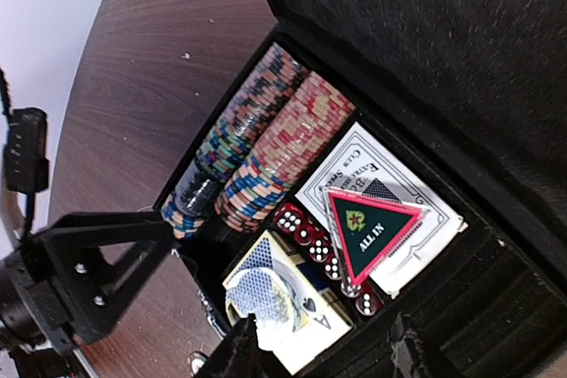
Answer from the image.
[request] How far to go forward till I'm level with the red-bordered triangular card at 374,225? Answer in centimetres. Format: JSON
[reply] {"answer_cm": 9.0}
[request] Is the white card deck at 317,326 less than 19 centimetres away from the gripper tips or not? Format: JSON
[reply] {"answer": true}
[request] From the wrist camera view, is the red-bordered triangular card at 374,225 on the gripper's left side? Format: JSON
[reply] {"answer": false}
